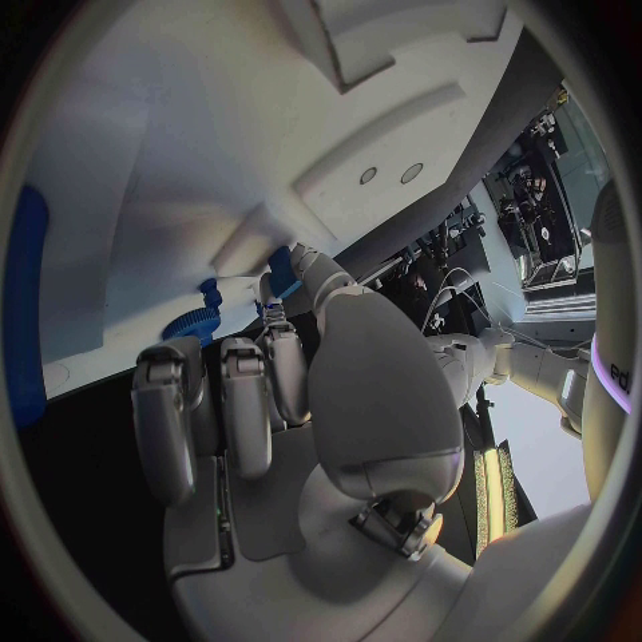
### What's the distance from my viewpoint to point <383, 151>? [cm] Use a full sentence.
Seen from the camera, point <383, 151> lies at a depth of 8.1 centimetres.

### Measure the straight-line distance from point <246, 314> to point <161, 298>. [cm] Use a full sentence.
The segment joining point <246, 314> and point <161, 298> has a length of 15.9 centimetres.

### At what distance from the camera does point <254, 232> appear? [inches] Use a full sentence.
The distance between the lens and point <254, 232> is 3.8 inches.

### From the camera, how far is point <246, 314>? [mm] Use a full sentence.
The z-distance from the camera to point <246, 314> is 254 millimetres.

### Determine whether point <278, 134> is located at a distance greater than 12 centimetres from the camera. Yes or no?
No.

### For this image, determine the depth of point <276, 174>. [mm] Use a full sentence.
Point <276, 174> has a depth from the camera of 75 millimetres.

